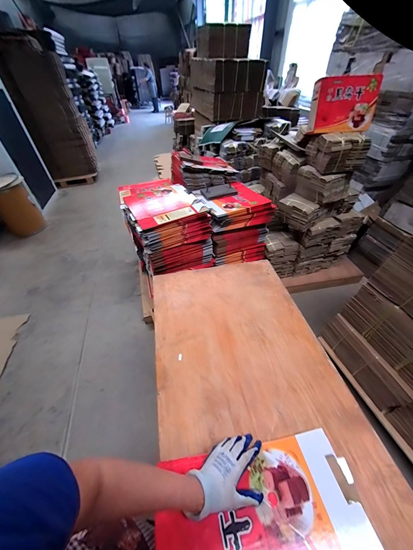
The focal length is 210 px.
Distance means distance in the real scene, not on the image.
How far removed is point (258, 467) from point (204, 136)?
288.1 centimetres

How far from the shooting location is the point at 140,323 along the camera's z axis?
1720 millimetres

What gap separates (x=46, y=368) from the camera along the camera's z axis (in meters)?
1.49

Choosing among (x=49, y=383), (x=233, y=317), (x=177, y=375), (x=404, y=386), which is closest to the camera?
(x=177, y=375)

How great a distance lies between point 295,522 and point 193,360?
0.44 meters

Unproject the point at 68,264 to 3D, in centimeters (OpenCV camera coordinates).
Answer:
(-146.7, -11.1, 227.1)

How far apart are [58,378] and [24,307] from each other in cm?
83.3

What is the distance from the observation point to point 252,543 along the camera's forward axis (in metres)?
0.41

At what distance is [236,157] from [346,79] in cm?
105.8

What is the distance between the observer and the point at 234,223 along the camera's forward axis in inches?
56.31

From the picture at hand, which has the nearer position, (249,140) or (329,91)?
(329,91)

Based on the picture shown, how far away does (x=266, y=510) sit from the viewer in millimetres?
445

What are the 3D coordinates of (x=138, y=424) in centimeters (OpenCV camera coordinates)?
(-43.6, 95.3, 135.8)

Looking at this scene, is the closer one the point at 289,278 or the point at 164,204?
the point at 164,204

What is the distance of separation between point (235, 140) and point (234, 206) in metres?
1.05

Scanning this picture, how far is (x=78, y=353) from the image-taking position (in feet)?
5.15

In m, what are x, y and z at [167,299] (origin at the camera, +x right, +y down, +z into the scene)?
(-0.169, 0.109, 0.934)

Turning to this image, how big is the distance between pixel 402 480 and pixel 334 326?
91.2cm

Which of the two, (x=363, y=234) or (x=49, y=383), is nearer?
(x=49, y=383)

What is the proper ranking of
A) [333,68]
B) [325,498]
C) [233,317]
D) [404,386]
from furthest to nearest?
[333,68], [404,386], [233,317], [325,498]

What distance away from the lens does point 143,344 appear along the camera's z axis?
1.60 meters

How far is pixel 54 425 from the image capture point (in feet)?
4.13

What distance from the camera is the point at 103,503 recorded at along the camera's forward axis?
12.81 inches
